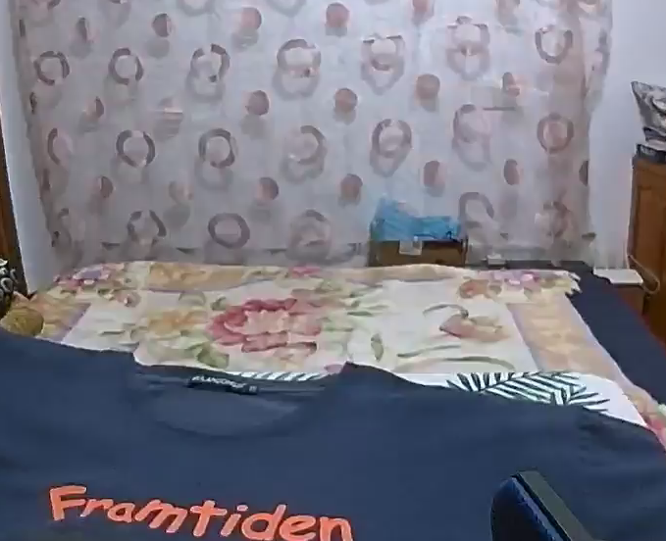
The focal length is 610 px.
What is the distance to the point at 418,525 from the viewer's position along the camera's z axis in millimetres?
343

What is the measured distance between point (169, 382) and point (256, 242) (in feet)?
5.619

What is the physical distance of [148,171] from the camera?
7.061 ft

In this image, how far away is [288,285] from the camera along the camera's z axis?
147.0cm

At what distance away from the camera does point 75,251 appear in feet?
7.396

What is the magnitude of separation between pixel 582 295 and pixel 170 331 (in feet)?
3.037

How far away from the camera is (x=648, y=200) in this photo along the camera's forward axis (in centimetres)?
193.2

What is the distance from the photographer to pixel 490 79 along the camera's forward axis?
199.2cm

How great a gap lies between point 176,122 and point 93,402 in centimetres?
179.3

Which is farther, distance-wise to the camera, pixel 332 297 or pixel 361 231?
pixel 361 231

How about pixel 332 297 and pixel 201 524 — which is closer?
pixel 201 524

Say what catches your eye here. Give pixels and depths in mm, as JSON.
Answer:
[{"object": "bed", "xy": [615, 342], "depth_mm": 1122}]

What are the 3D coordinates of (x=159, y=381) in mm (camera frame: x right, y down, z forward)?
(-148, 96, 506)

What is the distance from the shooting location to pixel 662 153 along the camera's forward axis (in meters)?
1.849

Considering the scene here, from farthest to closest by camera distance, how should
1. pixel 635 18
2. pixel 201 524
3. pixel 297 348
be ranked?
pixel 635 18, pixel 297 348, pixel 201 524

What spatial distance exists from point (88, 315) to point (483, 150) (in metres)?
1.416

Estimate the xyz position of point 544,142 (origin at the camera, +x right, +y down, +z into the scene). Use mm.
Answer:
(746, -444, 2026)

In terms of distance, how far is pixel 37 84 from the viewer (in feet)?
6.770
